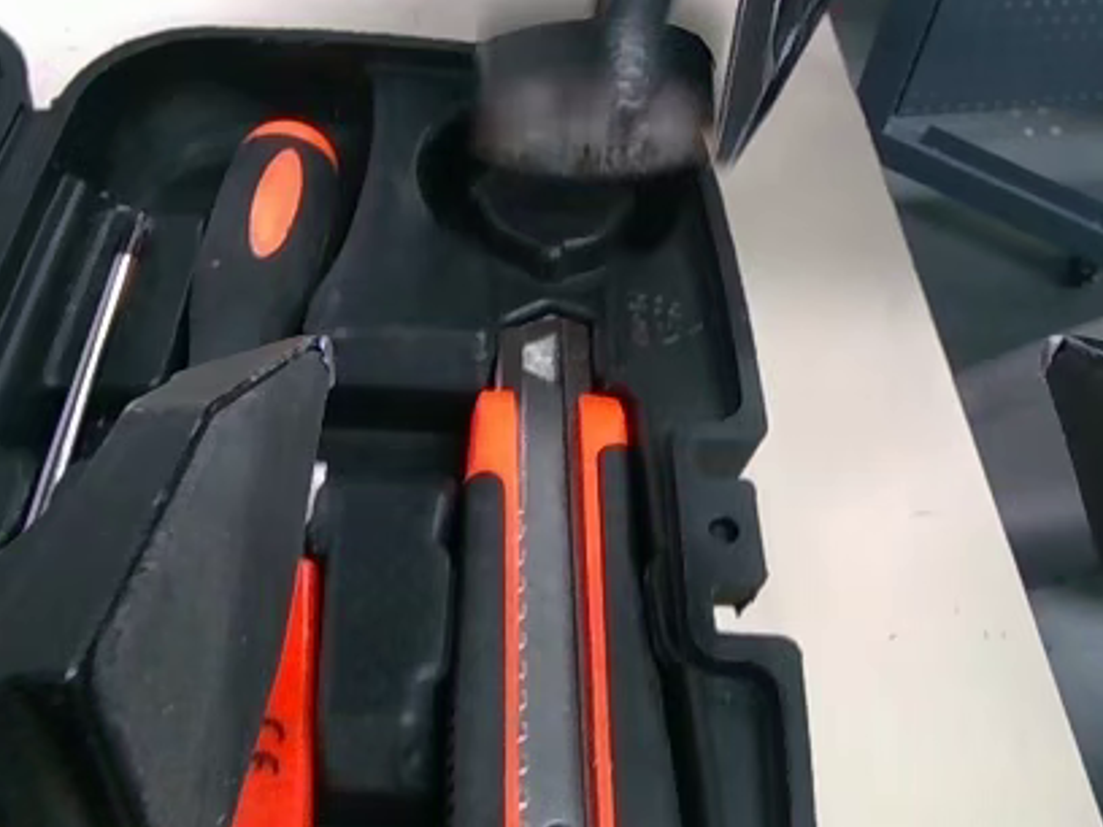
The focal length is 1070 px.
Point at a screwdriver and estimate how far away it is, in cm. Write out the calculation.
Location: (271, 220)
Edge pixels: (205, 228), (321, 267)
Apparent span = √((321 − 205)² + (267 − 228)²) = 122 px
Actual span ≈ 2.4 cm
Depth = focal length × actual span ÷ apparent span = 1070 × 2.4 ÷ 122 = 21.0 cm
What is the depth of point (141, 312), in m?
0.20
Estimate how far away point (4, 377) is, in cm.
18.5
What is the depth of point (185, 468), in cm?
7.1
